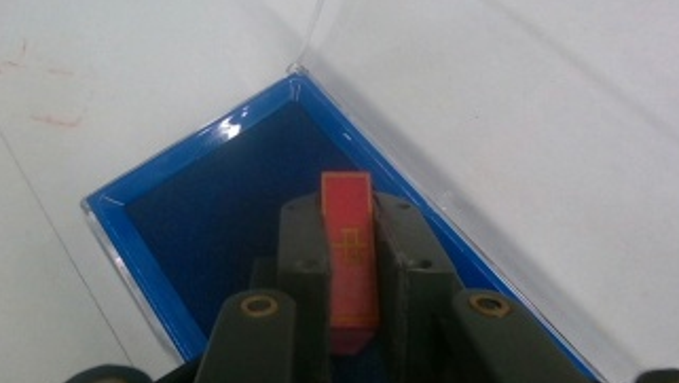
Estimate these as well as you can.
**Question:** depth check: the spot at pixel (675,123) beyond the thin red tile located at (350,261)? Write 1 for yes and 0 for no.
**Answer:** 1

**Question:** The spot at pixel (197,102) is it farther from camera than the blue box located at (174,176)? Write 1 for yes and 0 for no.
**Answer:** 1

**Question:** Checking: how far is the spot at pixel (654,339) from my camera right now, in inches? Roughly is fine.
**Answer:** I'd estimate 6 inches.

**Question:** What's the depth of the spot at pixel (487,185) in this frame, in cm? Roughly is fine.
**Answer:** 16 centimeters from the camera.

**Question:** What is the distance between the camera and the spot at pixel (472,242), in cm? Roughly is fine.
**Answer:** Looks like 15 centimeters.

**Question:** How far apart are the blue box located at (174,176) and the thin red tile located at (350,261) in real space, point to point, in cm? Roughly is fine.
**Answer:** Around 8 centimeters.

